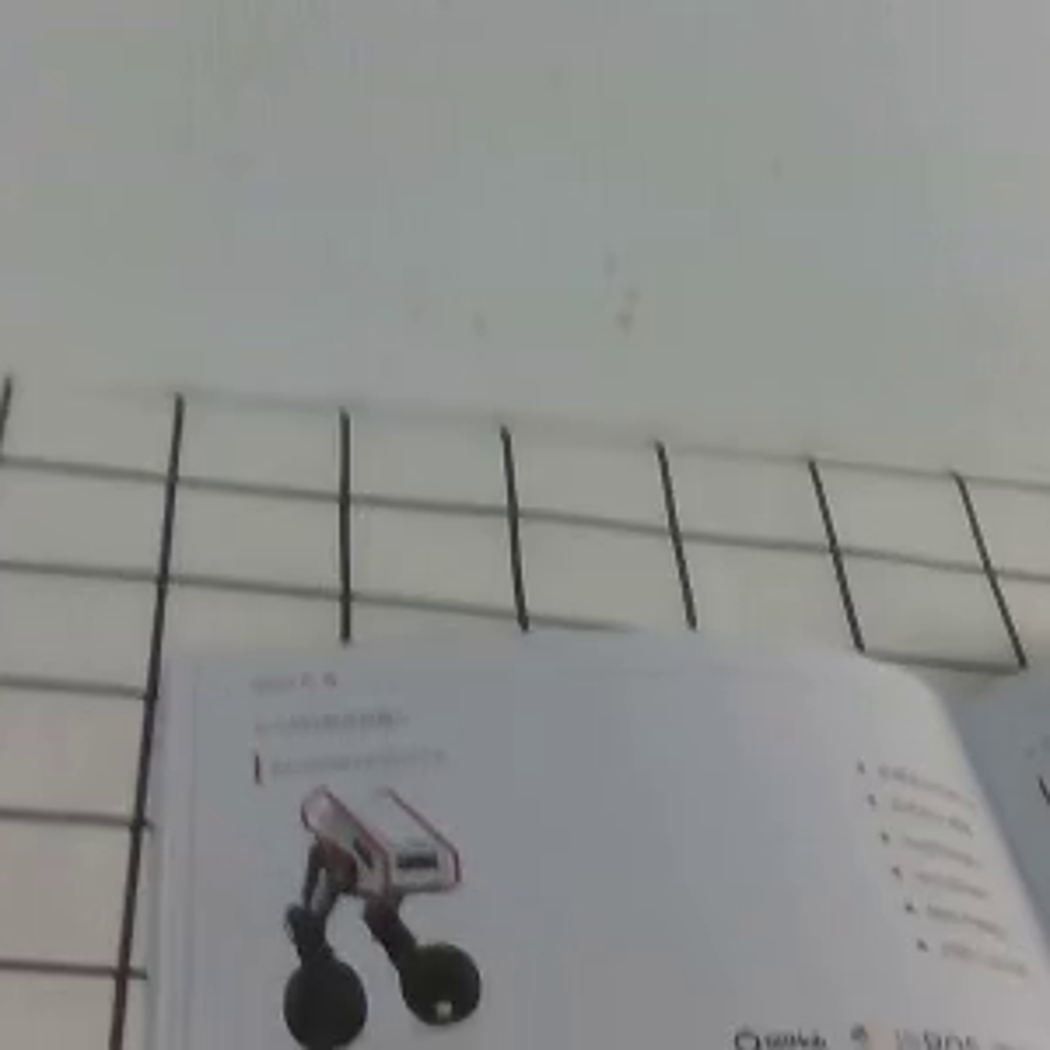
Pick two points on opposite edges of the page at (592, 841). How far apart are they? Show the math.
Real span: about 20.8 cm
Endpoints: (159, 841), (999, 841)
Span in pixels = 999 - 159 = 840 px
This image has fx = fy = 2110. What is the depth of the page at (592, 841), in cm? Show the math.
Distance = focal length * real span / span in pixels = 2110 * 20.8 / 840 = 52.2 cm
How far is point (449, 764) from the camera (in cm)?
51.4
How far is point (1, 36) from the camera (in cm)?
54.5
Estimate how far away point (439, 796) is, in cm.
50.5
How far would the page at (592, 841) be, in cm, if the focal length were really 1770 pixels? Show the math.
Distance = focal length * real span / span in pixels = 1770 * 20.8 / 840 = 43.8 cm
